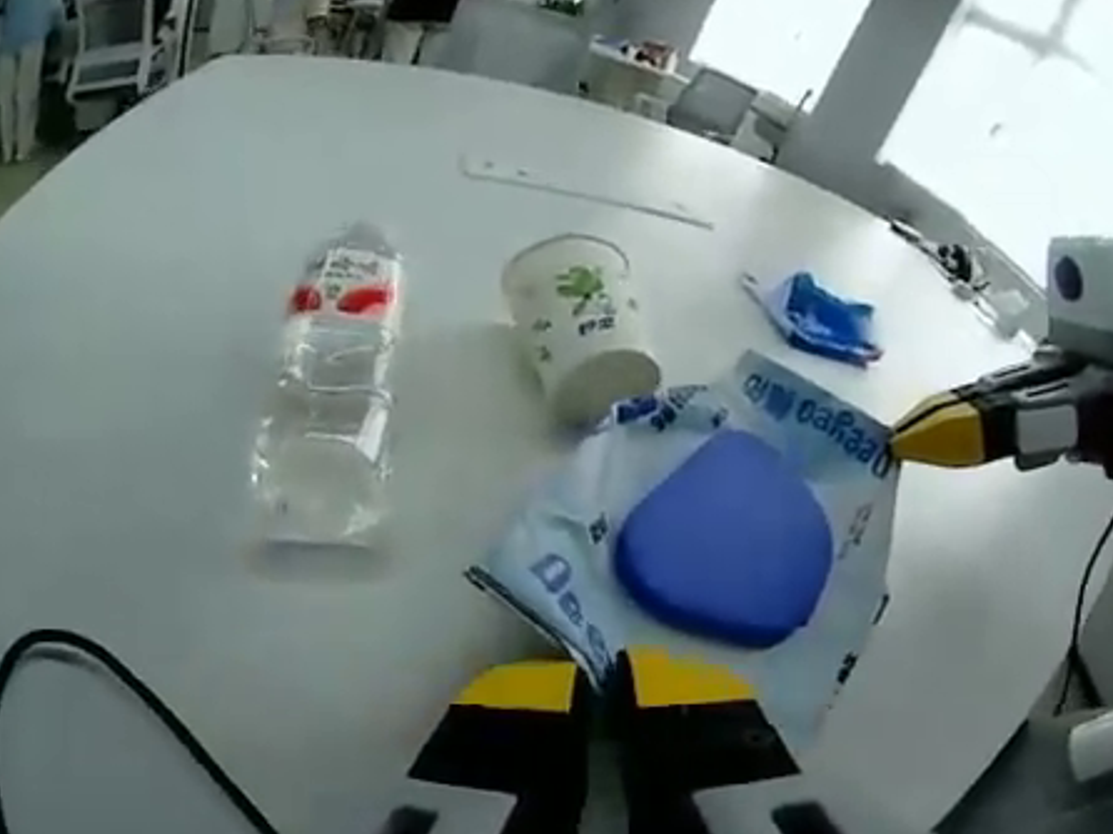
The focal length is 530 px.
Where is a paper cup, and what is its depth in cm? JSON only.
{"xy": [585, 328], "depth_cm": 23.5}
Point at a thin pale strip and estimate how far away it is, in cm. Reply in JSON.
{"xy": [592, 191], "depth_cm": 52.3}
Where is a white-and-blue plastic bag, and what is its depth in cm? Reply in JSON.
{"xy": [570, 525], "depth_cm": 14.4}
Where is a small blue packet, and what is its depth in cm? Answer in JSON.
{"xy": [817, 310], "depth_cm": 46.2}
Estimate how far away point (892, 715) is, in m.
0.196
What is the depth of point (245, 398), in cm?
19.6
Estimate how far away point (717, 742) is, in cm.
7.4
